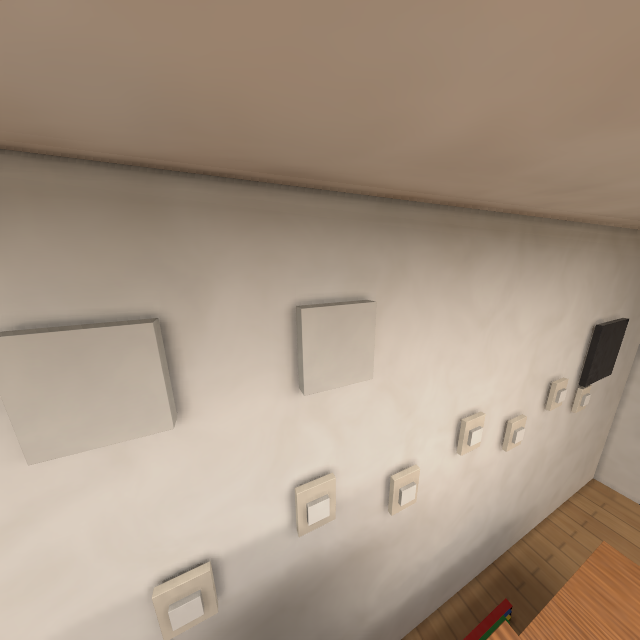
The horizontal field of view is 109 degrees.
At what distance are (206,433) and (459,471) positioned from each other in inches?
64.60

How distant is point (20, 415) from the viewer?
51.2 cm

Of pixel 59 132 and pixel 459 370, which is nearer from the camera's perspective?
pixel 59 132

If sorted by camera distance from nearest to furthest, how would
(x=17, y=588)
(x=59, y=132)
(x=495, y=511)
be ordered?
(x=59, y=132)
(x=17, y=588)
(x=495, y=511)

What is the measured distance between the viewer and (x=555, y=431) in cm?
204.8

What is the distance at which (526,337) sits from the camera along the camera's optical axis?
1480 millimetres

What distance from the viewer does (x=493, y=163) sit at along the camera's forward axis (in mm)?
567

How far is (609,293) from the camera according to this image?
1.866 metres

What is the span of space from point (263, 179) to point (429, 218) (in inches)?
27.27

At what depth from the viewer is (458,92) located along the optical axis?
0.329 meters

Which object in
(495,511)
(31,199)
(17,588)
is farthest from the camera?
(495,511)

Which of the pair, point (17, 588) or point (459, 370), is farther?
point (459, 370)

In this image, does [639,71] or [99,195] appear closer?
[639,71]

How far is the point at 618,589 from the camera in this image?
4.424 ft

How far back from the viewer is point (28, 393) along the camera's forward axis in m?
0.509

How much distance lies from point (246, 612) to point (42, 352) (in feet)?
4.514

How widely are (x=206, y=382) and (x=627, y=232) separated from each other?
3081 millimetres

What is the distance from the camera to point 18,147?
46.1cm

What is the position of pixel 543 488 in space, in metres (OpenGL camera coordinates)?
(2.239, -1.688, -2.250)

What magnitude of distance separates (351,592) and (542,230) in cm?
236.9

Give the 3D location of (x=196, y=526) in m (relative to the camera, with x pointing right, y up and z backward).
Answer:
(-0.453, -0.757, -0.823)

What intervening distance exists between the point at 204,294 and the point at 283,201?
37.6 cm

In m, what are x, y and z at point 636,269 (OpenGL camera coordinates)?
(2.805, 0.448, -1.990)
